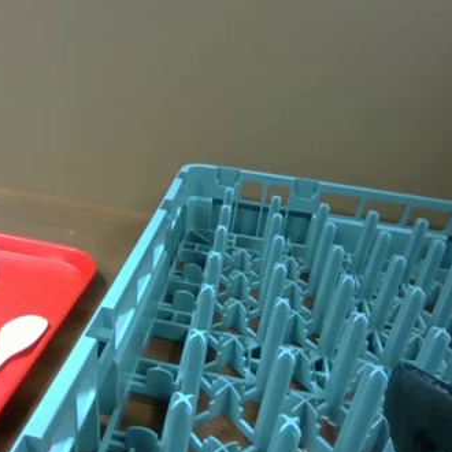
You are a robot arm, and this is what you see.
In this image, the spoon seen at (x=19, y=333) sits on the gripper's left.
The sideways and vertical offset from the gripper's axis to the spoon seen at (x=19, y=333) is 5.3in to the left and 6.7in down.
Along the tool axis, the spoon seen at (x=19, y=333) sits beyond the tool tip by 9.1in.
